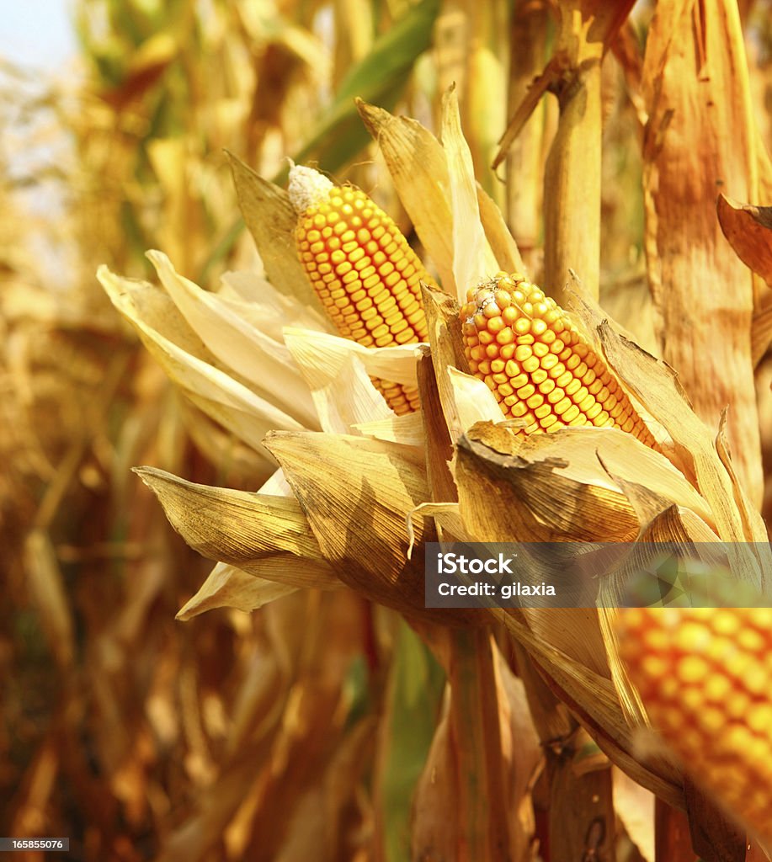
What's the camera depth reading for the corn cob @ <359, 271>?
1. 1.177 m
2. 0.616 m
=> 2. 0.616 m
Find the depth of the papery husk @ <364, 513>.
1. 0.302 m
2. 0.563 m
=> 2. 0.563 m
What's the range from the camera to the corn husk leaf @ <465, 204>?
1. 0.612 m
2. 0.975 m
=> 1. 0.612 m
Point <683, 424> is less than 0.2 m from camera, true?
1. No
2. Yes
=> 1. No
Would you say point <534, 572> lies more than 0.3 m from where the camera is?
1. No
2. Yes
=> 2. Yes
Need to know if point <505, 502> is further from the camera than point <746, 614>.
1. Yes
2. No
=> 1. Yes
